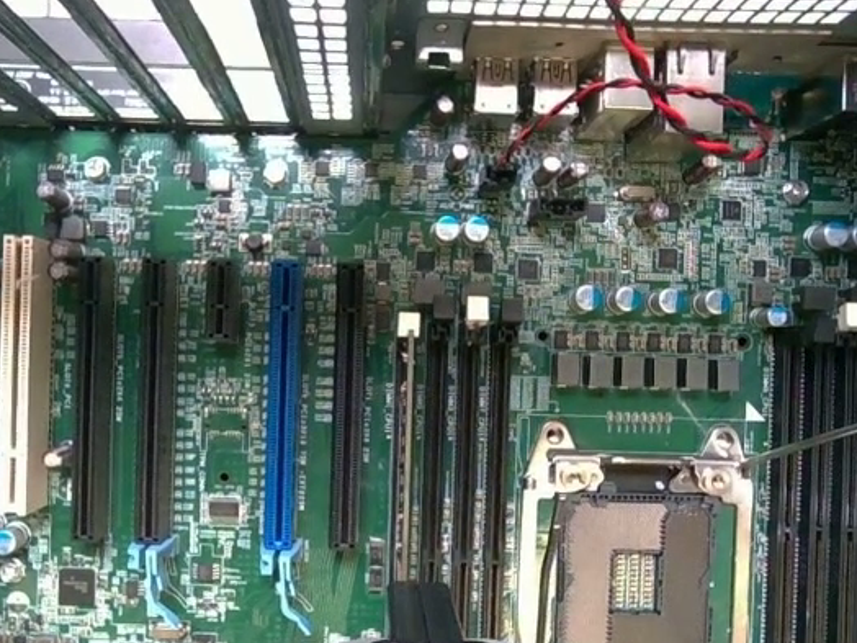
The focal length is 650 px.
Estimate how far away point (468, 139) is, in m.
0.210
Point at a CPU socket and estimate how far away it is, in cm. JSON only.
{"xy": [638, 570], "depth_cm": 21.1}
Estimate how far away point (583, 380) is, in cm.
20.9
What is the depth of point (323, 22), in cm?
13.9
